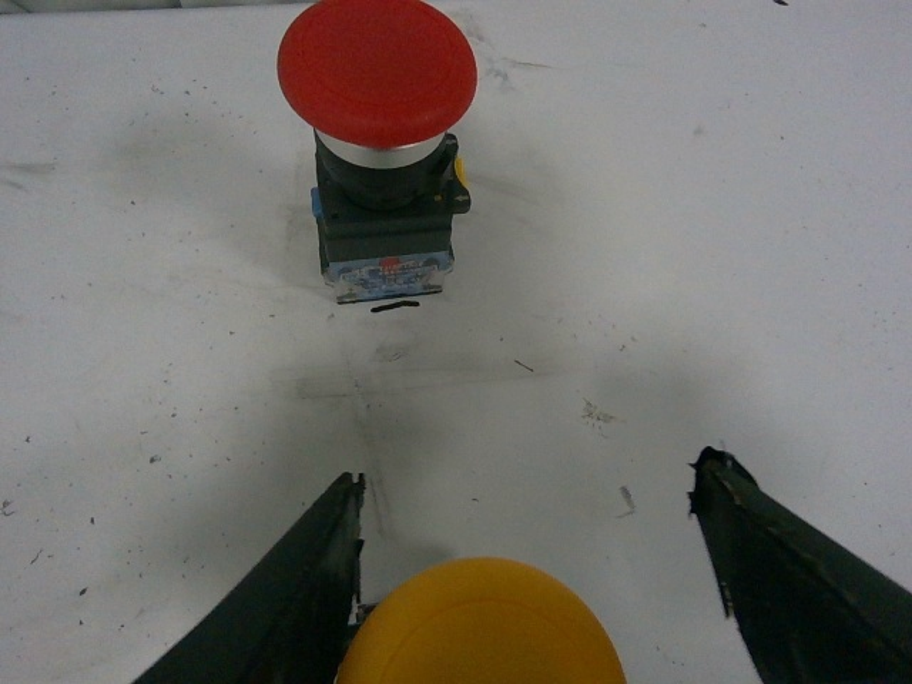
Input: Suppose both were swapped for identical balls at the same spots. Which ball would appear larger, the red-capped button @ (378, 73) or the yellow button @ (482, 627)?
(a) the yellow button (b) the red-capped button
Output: (a)
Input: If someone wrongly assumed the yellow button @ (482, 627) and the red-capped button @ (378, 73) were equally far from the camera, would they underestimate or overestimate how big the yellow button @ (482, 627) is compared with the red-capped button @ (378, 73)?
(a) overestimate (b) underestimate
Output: (a)
